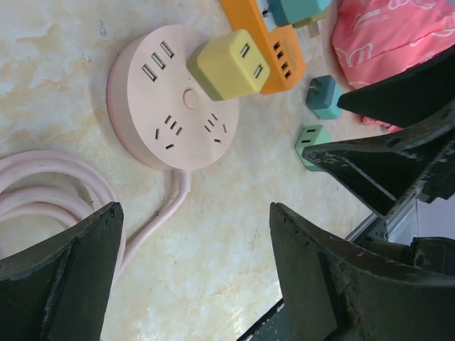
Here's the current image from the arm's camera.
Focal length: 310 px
to bring the yellow plug near column 227, row 65 to the teal plug near column 315, row 136, closer to camera or farther from camera?
Farther
left or right: which way does the yellow plug near column 227, row 65 go to reach the teal plug near column 315, row 136?
Right
Assuming the gripper stays put, which way should the orange power strip be moved to align with it? Answer left or right.
Left
Versus the yellow plug near column 227, row 65, is the orange power strip closer or farther in camera depth?
Farther
quick one: in the image, would the teal plug near column 315, row 136 go down or up to get to the orange power strip?
Up
